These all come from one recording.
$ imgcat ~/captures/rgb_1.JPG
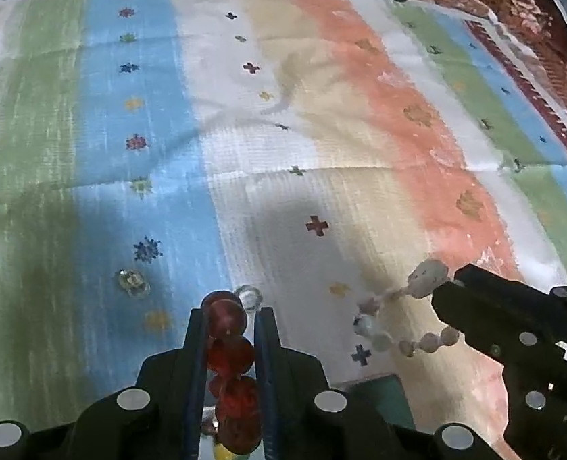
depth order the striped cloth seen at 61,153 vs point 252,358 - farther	striped cloth seen at 61,153
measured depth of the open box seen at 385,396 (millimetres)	234
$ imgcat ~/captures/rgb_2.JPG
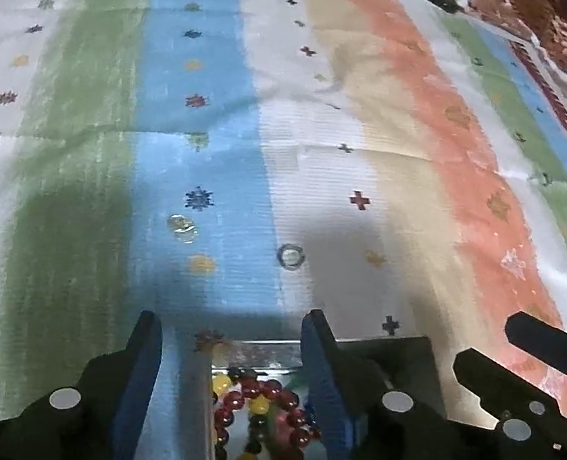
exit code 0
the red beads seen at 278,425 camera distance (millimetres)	252
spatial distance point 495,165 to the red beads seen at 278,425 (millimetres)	410
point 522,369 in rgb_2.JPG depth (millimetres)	335
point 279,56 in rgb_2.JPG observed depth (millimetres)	457
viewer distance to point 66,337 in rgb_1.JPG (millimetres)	254
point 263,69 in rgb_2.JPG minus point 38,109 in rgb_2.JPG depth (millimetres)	110
